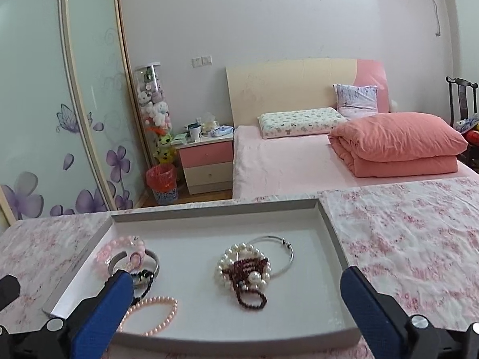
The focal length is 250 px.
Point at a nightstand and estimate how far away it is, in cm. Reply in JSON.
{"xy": [207, 159], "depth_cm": 200.0}
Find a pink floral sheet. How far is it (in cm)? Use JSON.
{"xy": [441, 245], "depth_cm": 24.6}
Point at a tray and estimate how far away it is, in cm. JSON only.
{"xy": [304, 316], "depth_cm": 21.3}
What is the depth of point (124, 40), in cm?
180.3
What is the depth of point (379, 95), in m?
1.902
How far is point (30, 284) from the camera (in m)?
0.280
